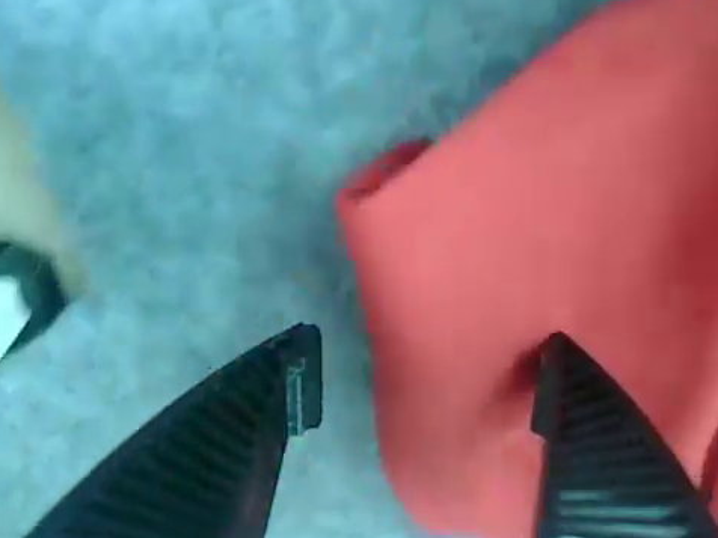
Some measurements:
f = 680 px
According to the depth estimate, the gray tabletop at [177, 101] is 10.6 centimetres from the camera.
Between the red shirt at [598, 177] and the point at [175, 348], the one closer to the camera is the red shirt at [598, 177].
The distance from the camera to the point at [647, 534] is 8.3 centimetres.
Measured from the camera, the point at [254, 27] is 9.8 centimetres away.
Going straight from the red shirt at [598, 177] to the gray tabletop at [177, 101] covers 6.7 centimetres.
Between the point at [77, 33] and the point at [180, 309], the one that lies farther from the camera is the point at [180, 309].
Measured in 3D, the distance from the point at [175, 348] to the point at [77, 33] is 6.6 centimetres.
